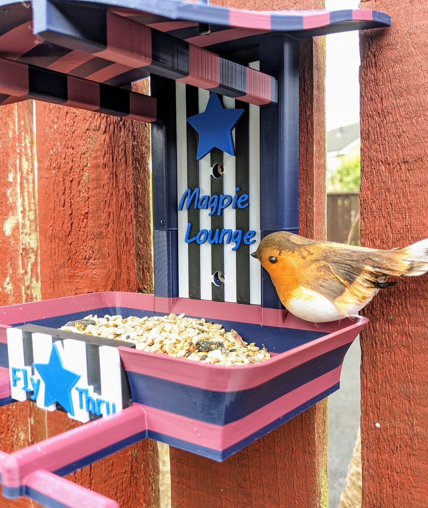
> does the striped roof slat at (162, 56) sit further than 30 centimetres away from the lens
yep
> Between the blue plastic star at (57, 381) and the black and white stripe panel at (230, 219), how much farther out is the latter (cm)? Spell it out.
eleven centimetres
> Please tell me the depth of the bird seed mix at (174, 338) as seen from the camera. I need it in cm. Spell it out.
forty-seven centimetres
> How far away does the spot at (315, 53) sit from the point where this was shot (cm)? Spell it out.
fifty-two centimetres
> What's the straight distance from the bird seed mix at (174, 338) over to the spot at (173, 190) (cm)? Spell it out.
fourteen centimetres
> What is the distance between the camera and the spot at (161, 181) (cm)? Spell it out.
fifty-six centimetres
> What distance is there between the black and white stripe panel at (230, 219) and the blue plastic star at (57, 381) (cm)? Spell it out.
eighteen centimetres
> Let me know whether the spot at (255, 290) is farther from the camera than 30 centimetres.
yep
